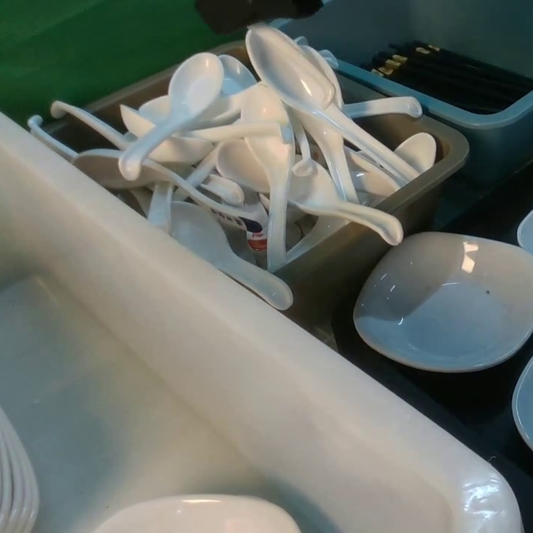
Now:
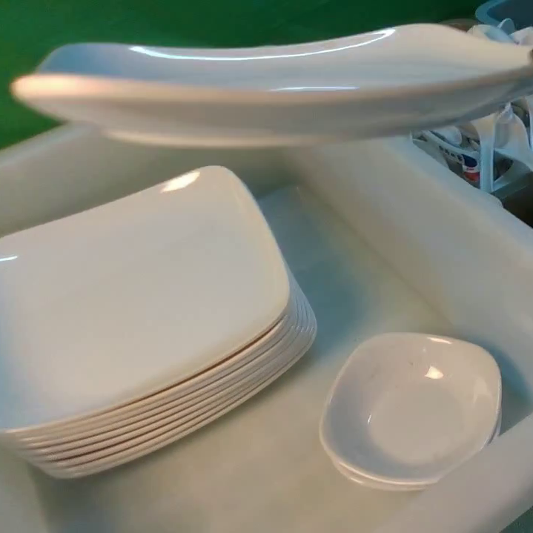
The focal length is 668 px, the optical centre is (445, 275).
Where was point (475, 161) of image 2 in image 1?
[260, 225]
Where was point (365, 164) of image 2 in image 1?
[91, 252]
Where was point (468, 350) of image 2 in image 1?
[258, 513]
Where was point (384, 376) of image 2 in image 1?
out of view
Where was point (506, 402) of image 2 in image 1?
out of view
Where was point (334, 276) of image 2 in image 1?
[82, 407]
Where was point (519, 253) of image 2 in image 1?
[293, 380]
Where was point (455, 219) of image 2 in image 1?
[206, 329]
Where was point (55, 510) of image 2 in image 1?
out of view
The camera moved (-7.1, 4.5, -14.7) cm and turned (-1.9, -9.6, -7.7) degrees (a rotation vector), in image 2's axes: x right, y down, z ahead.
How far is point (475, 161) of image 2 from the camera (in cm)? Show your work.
Same point in image 1: (260, 225)
Lens distortion: small
With the camera's turn undone = (260, 225) rotated by (1.9, 9.6, 7.7) degrees = (385, 188)
Shift in x = 385 - 475 = -90 px
Pixels from centre = 385 - 445 = -60 px
Depth = (focal length × move right - pixels from centre × move ahead) / shift = (668 × (-7.1) - (-60) × (-14.7)) / (-90) = (-4742.8 - 882) / (-90) = -5624.8 / (-90) = 62.5 cm
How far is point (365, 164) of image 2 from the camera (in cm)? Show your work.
Same point in image 1: (91, 252)
Lens distortion: small
With the camera's turn undone = (91, 252) rotated by (1.9, 9.6, 7.7) degrees = (230, 195)
Shift in x = 230 - 365 = -135 px
Pixels from centre = 230 - 445 = -215 px
Depth = (focal length × move right - pixels from centre × move ahead) / shift = (668 × (-7.1) - (-215) × (-14.7)) / (-135) = (-4742.8 - 3160.5) / (-135) = -7903.3 / (-135) = 58.5 cm
